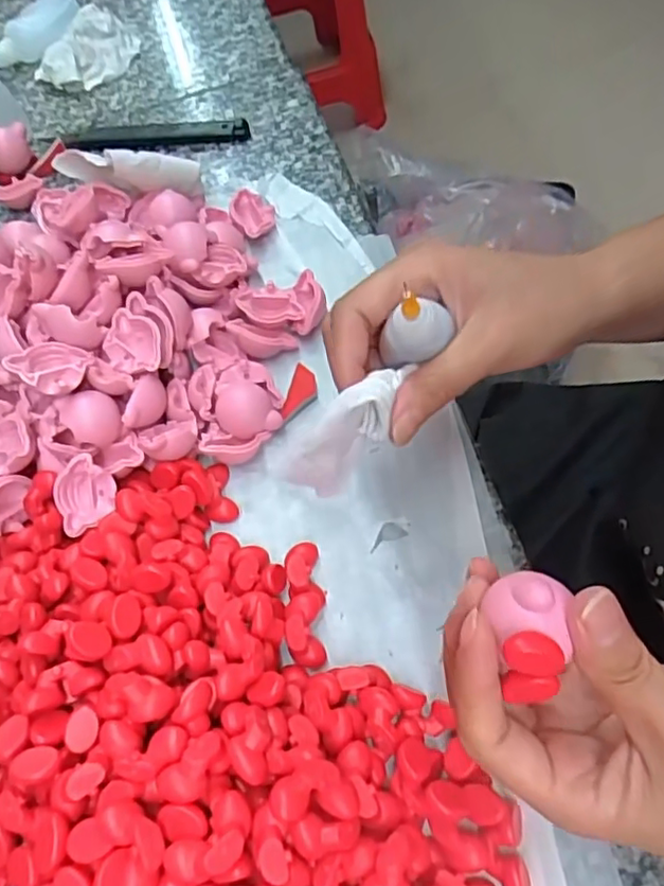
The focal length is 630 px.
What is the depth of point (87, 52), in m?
0.47
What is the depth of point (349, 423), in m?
0.24
